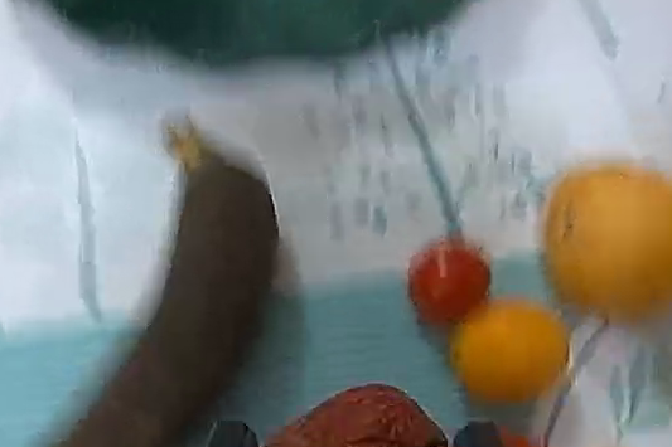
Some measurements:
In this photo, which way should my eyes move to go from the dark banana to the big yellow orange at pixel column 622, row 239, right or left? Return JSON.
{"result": "right"}

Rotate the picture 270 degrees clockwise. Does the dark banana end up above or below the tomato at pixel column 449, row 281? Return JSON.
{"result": "below"}

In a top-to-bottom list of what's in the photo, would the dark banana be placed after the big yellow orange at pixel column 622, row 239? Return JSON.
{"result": "yes"}

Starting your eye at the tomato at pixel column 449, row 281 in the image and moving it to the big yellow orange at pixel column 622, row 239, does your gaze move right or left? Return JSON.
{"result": "right"}

